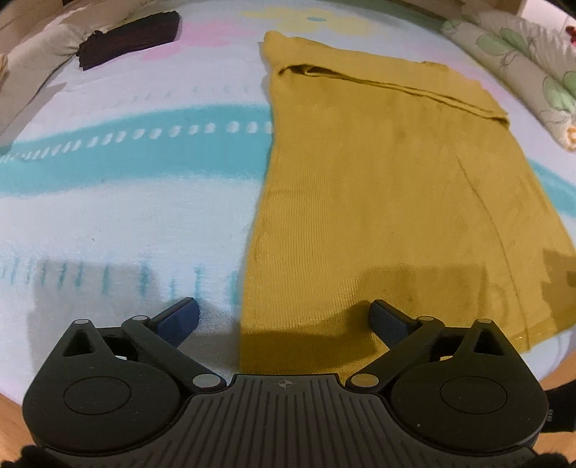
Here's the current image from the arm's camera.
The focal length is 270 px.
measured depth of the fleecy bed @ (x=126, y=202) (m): 0.161
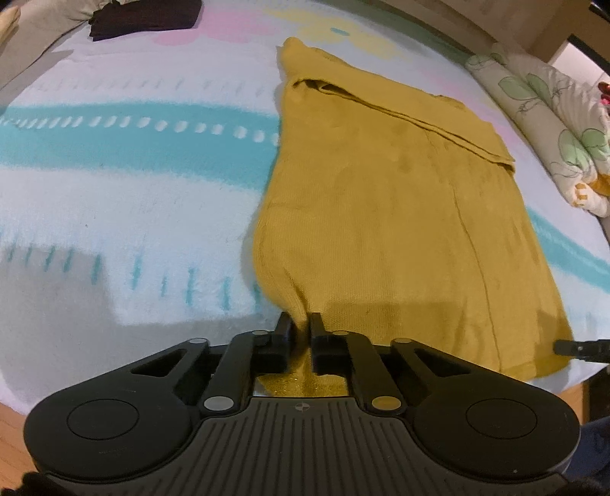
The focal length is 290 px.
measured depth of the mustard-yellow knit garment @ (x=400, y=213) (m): 0.214
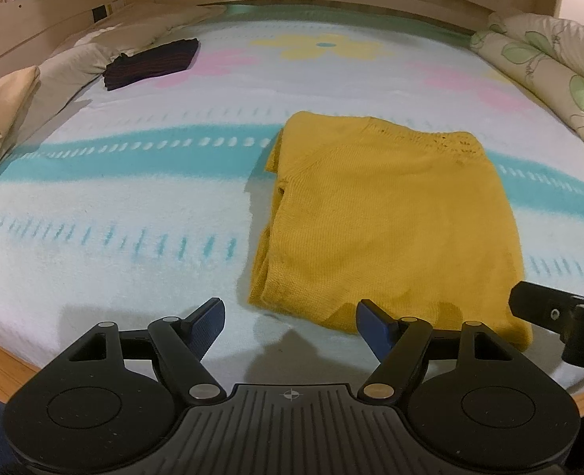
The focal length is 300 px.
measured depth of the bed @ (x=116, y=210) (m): 0.228
